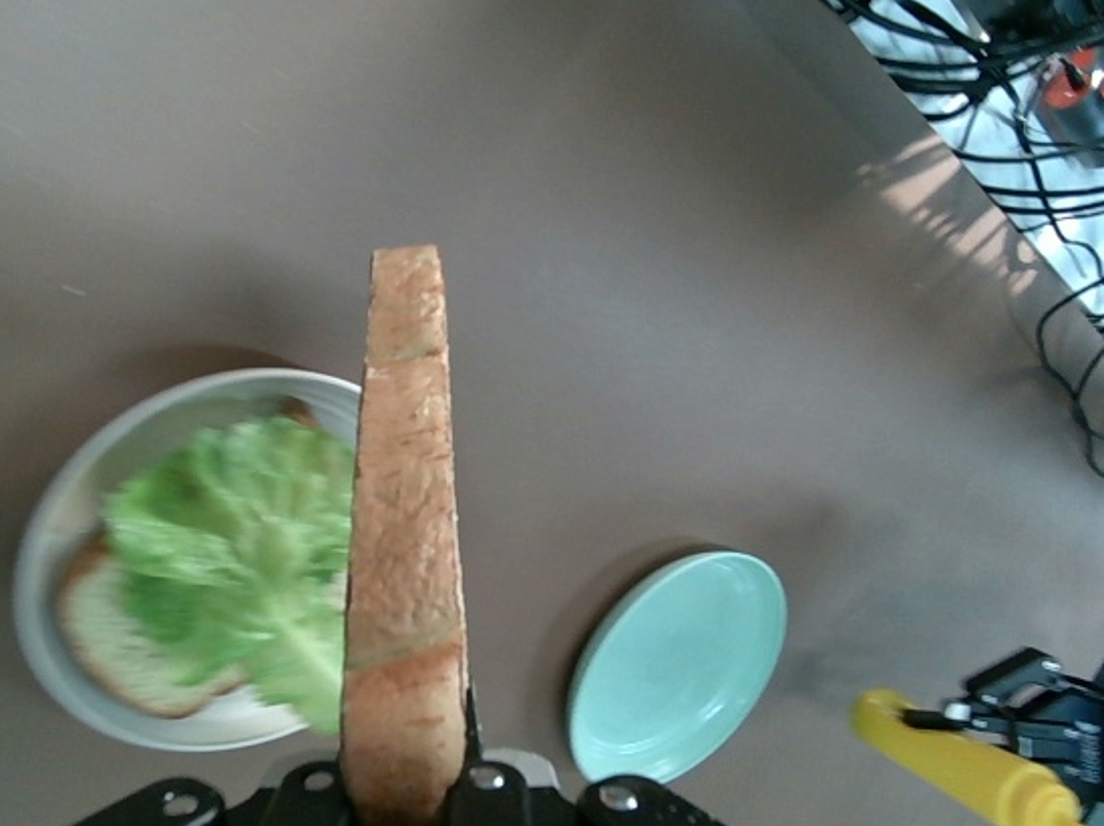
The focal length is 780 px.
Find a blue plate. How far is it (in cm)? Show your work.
Location: (676, 666)
Opposite edges: (592, 779), (757, 558)
Apparent size = √((757 - 592)² + (779 - 558)²) = 276 px
Physical size ≈ 20.0 cm
Distance = focal length · physical size / apparent size = 780 · 20.0 / 276 = 56.5 cm
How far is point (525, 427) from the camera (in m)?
0.45
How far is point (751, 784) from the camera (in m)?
0.72
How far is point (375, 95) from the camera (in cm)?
34.2
